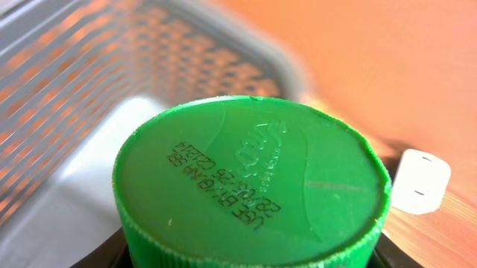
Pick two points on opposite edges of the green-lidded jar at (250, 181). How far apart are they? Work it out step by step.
Physical size ≈ 8.0 cm
Edges: (113, 182), (390, 181)
Apparent size = √((390 − 113)² + (182 − 181)²) = 277 px
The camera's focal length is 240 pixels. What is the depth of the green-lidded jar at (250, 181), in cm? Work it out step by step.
Depth = focal length × physical size ÷ apparent size = 240 × 8.0 ÷ 277 = 6.9 cm
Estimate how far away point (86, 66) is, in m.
0.336
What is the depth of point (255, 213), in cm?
6.0
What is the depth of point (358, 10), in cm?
44.1
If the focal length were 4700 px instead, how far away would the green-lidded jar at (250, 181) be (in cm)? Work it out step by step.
Depth = focal length × physical size ÷ apparent size = 4700 × 8.0 ÷ 277 = 135.7 cm
